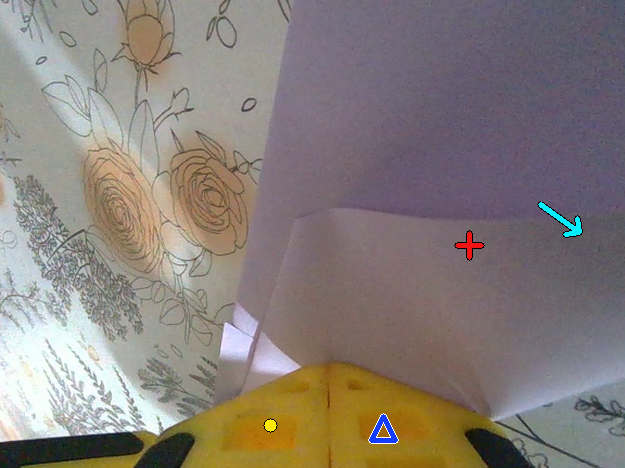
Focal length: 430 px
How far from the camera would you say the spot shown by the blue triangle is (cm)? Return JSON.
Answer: {"answer_cm": 7.2}
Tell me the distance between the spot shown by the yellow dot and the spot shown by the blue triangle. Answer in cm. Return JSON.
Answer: {"answer_cm": 1.9}
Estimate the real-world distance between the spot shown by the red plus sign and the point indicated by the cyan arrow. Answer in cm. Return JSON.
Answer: {"answer_cm": 1.5}
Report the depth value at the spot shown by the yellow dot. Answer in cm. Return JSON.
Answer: {"answer_cm": 7.2}
